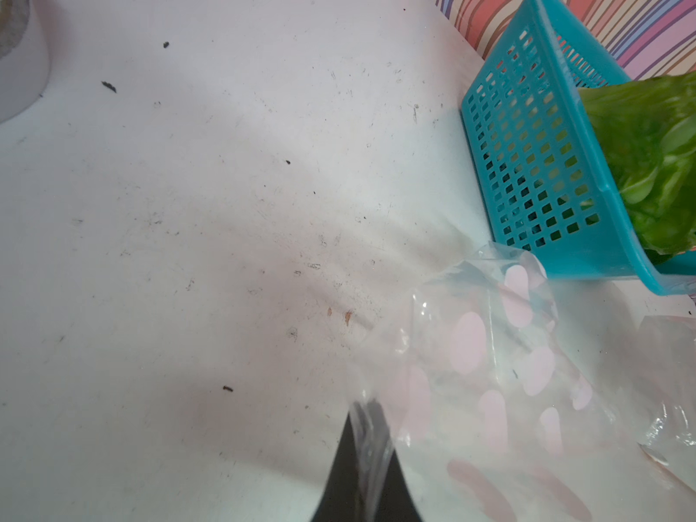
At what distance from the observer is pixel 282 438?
0.140 m

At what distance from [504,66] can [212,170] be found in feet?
0.853

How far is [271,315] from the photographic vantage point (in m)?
0.153

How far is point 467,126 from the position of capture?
305 mm

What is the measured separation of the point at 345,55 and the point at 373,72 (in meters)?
0.028

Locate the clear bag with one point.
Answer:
(506, 383)

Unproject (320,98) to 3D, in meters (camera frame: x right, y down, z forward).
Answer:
(-0.019, -0.113, 0.216)

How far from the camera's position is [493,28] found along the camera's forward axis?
0.393 m

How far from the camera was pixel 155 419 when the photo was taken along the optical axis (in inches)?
4.72

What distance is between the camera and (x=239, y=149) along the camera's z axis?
0.561ft

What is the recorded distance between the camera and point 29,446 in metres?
0.103

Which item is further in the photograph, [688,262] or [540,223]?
[688,262]

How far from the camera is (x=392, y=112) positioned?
0.255 meters

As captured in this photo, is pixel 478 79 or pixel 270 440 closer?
pixel 270 440

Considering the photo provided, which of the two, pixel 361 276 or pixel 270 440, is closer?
pixel 270 440

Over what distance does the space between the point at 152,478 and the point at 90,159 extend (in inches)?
4.98

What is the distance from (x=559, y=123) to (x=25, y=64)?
296mm

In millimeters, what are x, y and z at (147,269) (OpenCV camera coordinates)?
(-87, 4, 132)
